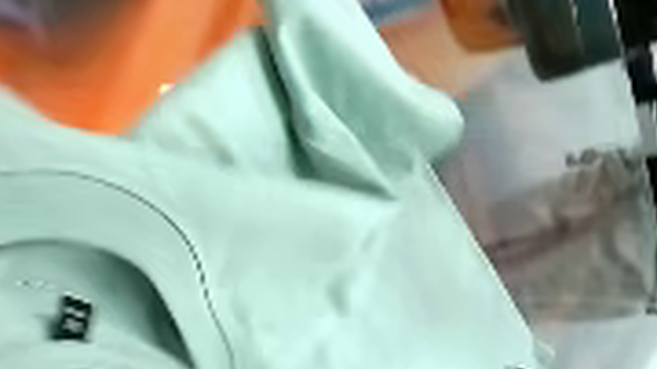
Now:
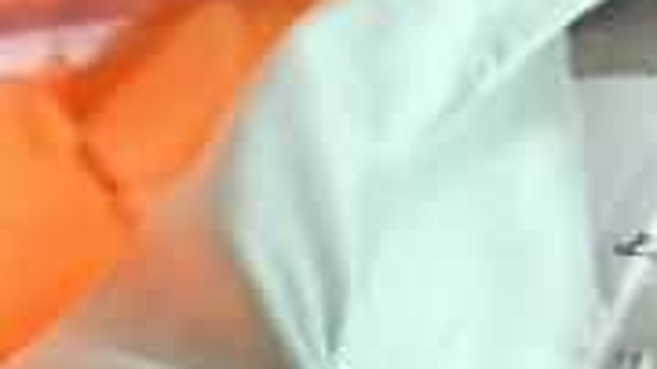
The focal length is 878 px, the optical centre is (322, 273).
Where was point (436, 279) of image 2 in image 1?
[385, 338]
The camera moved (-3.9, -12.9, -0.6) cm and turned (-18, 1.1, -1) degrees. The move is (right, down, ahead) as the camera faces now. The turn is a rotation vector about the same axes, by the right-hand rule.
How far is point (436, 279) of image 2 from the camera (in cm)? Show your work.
Match in image 1: (385, 338)
Lens distortion: small
Corrected for the turn = (385, 338) rotated by (18, -1.1, 1) degrees = (371, 59)
Parallax in y = 59 − 279 = -220 px
Pixels from centre = 59 − 273 = -214 px
Depth = (focal length × move down − pixels from centre × move ahead) / parallax = (878 × (-12.9) − (-214) × (-0.6)) / (-220) = (-11326.2 − 128.4) / (-220) = -11454.6 / (-220) = 52.1 cm
